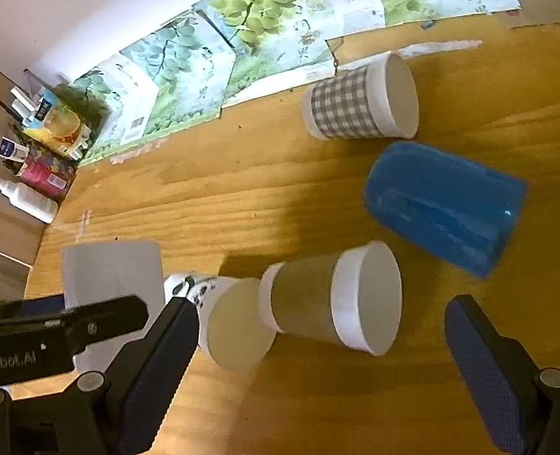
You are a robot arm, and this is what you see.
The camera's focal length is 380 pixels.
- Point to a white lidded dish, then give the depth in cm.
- There isn't a white lidded dish in this view.
- How far apart are the spot at (461, 265) and the spot at (538, 405) in real space, point to point? Round it.
- I get 17cm.
- the depth at the brown-sleeved paper cup? Round it.
- Roughly 22cm from the viewpoint.
- Find a blue cup and give the pixel.
- (445, 207)
- Point to the panda-print cup.
- (225, 313)
